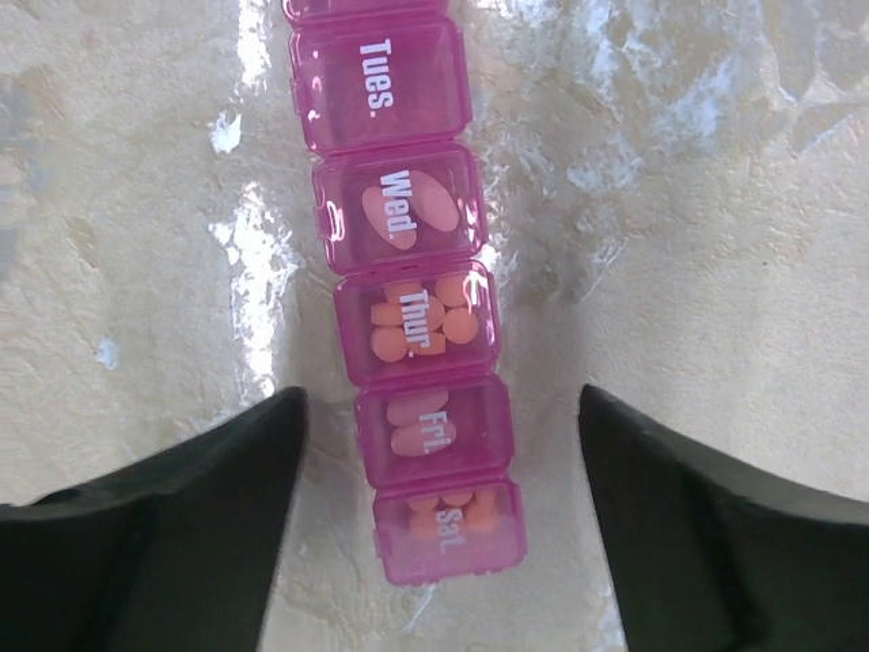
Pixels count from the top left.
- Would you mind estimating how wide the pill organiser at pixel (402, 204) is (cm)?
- approx. 2.8 cm
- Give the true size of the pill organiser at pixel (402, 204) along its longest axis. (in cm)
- approx. 4.1 cm
